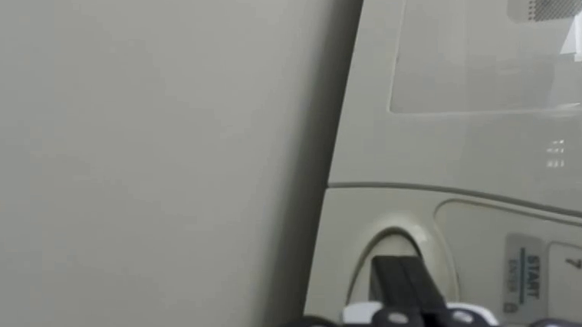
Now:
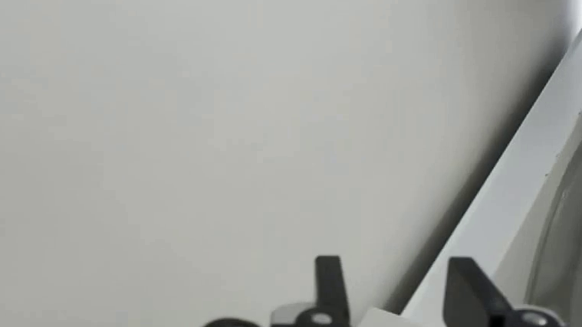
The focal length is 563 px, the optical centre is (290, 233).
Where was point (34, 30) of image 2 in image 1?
out of view
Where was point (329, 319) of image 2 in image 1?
on the gripper
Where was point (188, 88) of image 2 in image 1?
out of view
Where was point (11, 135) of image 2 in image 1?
out of view
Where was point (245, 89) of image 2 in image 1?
out of view
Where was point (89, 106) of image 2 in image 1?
out of view
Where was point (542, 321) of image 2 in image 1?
on the gripper
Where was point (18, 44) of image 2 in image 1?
out of view
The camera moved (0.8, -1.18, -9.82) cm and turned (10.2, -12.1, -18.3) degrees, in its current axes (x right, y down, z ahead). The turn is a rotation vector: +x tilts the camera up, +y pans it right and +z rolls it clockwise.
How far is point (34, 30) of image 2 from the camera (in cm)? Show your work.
In image 1: out of view, so can't triangulate
Estimated depth: about 14.5 cm
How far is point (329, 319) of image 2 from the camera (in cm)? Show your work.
In image 1: it moves with the camera, so can't triangulate
Estimated depth: about 12.5 cm
